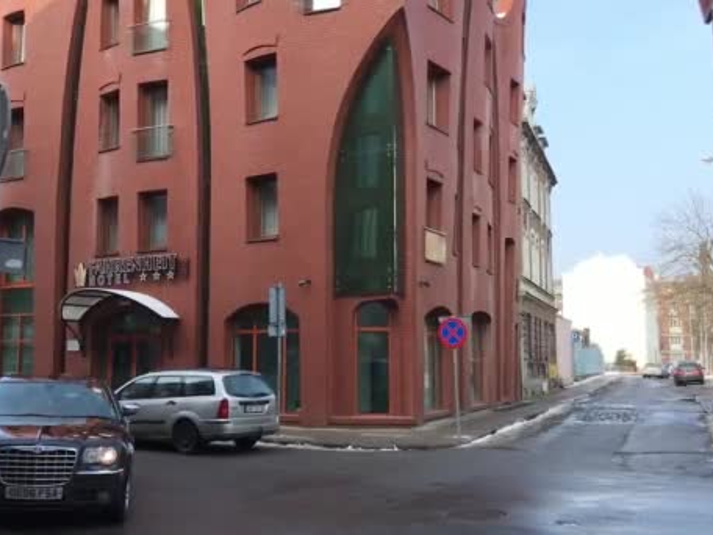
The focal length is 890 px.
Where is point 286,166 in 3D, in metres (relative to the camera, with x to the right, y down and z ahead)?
(-1.92, -2.78, 24.54)

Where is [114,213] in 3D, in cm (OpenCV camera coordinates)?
(-776, -173, 2849)

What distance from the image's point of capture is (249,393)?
1822cm

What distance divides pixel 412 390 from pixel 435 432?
1.36 metres

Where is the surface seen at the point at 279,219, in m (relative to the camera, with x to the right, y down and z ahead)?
(-2.14, -1.32, 24.63)

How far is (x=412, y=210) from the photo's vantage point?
2374 cm

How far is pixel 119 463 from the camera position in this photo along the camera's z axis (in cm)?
960

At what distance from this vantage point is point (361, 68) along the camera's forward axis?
24.1 m

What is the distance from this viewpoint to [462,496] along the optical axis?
1216cm

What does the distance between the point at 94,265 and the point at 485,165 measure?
13.8 meters

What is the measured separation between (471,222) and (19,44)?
17.1m

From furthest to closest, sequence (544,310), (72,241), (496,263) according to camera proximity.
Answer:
(544,310) → (496,263) → (72,241)

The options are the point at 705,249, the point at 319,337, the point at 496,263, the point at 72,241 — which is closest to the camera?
the point at 319,337

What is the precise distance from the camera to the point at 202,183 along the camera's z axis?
26356 millimetres

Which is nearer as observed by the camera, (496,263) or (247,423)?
(247,423)

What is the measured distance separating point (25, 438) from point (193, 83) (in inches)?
752

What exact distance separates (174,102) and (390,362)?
1042cm

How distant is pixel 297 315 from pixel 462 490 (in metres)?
11.8

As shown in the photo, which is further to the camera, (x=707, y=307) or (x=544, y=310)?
(x=707, y=307)

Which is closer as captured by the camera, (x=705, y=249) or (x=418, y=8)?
(x=418, y=8)

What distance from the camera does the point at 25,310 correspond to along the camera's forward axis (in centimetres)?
2977

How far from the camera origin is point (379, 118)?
24255 mm

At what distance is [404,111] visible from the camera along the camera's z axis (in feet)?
79.5
